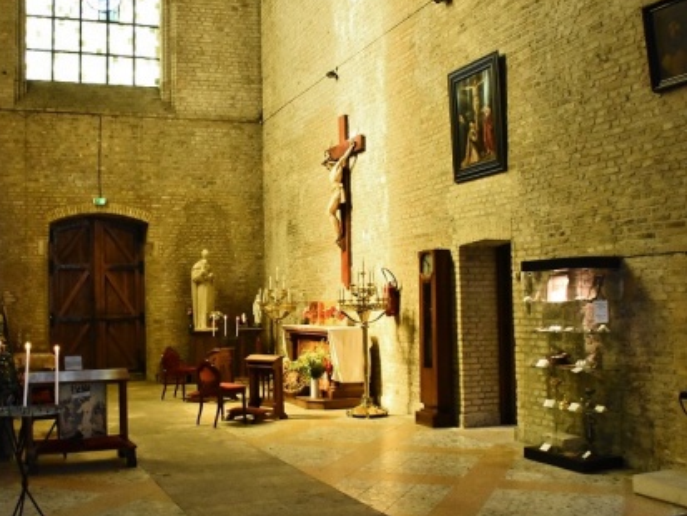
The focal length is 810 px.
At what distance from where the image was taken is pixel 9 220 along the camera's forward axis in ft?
47.7

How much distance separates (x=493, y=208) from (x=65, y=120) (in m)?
9.50

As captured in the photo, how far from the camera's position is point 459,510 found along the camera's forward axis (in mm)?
5784

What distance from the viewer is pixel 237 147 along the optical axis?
16.3 meters

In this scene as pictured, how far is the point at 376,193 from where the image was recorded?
11387 millimetres

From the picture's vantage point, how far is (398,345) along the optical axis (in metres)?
10.6

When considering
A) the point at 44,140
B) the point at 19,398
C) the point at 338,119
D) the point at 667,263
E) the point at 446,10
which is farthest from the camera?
the point at 44,140

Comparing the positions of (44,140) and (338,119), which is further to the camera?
(44,140)

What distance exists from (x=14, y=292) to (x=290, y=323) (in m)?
5.11

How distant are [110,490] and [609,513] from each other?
3839mm

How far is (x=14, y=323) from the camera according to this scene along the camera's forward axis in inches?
564

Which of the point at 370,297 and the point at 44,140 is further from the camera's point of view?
the point at 44,140

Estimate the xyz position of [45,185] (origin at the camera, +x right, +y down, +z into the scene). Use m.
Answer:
(-5.59, -1.36, 14.84)

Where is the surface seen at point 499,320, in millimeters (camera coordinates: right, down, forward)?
(1842, 740, 9690)

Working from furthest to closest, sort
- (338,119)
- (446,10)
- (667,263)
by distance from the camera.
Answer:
1. (338,119)
2. (446,10)
3. (667,263)

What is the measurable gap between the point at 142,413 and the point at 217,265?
5466mm

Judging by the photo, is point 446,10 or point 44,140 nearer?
point 446,10

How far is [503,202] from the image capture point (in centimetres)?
881

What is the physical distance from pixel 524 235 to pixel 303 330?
4510 millimetres

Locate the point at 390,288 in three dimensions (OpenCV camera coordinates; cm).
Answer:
(60, 40, 1060)

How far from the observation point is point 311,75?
1395 cm

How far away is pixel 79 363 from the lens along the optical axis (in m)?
7.89

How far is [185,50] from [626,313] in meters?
11.6
